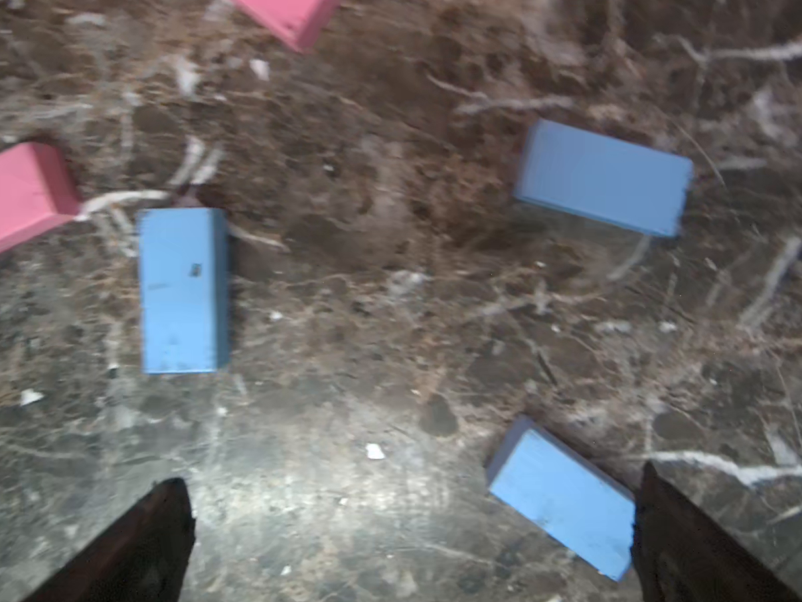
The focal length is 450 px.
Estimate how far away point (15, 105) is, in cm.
18.7
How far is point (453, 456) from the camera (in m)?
0.187
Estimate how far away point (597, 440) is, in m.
0.187
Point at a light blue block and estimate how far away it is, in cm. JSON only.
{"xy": [182, 234], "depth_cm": 17.3}
